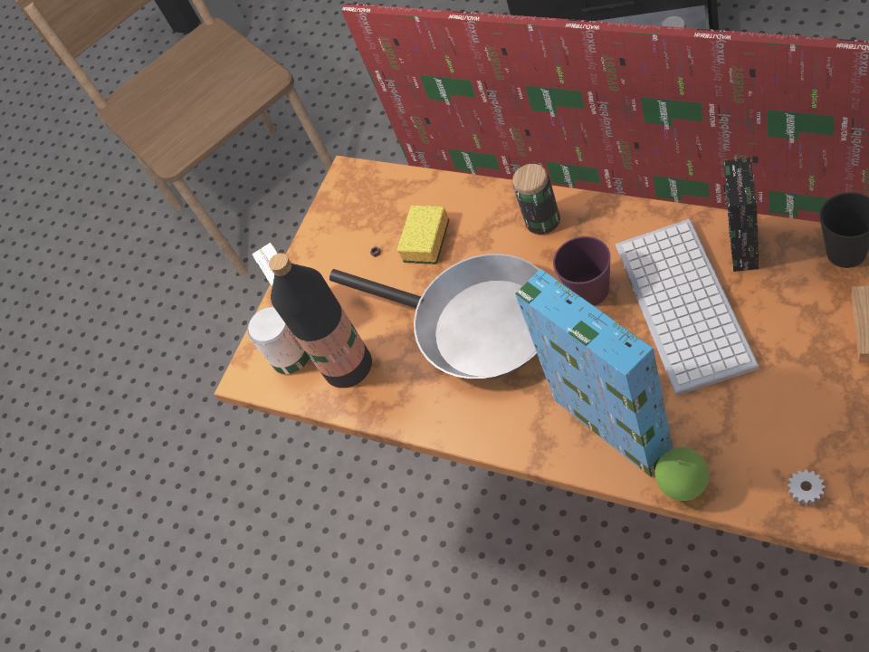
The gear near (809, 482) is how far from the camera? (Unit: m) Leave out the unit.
1.52
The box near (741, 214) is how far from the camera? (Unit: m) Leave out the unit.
1.62
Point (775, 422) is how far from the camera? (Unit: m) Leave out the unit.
1.59
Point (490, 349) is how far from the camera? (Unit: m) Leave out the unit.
1.78
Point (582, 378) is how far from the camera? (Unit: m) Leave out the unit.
1.50
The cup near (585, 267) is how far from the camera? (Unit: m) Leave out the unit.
1.80
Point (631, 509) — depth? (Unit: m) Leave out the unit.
2.46
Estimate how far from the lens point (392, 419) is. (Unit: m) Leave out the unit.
1.77
